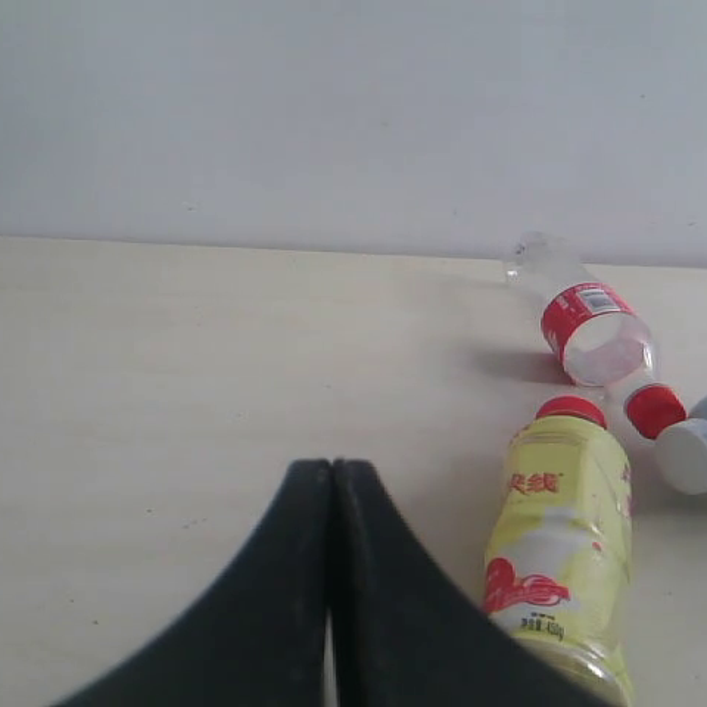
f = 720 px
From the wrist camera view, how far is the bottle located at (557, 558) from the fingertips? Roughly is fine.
9in
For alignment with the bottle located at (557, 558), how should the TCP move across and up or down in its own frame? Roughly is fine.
4in to the right, then 5in down
